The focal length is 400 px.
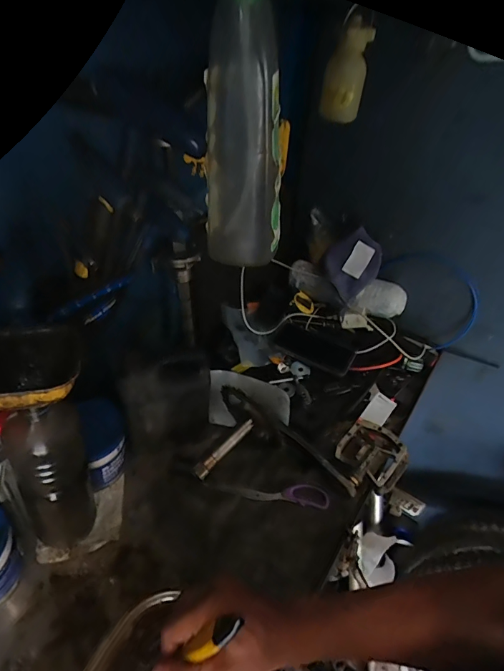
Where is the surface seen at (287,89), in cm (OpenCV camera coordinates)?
(6.8, -47.6, 77.5)

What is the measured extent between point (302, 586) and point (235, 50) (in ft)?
1.910

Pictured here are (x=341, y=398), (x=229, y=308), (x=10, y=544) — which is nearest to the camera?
(x=10, y=544)

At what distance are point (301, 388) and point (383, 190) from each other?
37.2 cm

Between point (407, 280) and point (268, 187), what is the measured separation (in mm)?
770

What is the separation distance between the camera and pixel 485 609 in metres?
0.350

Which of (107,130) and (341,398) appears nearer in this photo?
(107,130)

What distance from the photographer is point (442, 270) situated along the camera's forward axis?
886mm

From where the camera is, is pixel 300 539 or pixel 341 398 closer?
pixel 300 539

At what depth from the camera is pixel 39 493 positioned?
0.454 meters

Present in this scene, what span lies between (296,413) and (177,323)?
0.250m

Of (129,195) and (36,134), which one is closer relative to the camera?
(36,134)

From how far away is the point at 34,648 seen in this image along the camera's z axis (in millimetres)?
454

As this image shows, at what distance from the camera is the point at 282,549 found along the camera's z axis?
0.564 metres

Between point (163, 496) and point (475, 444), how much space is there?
2.459ft

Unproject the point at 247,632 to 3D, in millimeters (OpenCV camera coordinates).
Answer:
(-4, 265, 358)

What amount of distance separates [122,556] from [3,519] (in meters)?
0.165

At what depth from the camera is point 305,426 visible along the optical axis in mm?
670

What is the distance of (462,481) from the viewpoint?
41.18 inches

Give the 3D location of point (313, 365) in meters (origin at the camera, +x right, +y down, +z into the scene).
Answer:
(0.113, 0.055, 0.742)

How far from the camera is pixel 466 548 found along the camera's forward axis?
3.033ft

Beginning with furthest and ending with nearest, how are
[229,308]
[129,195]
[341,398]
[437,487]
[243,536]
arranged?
[437,487], [229,308], [341,398], [243,536], [129,195]

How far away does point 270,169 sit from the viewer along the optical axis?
0.939 feet
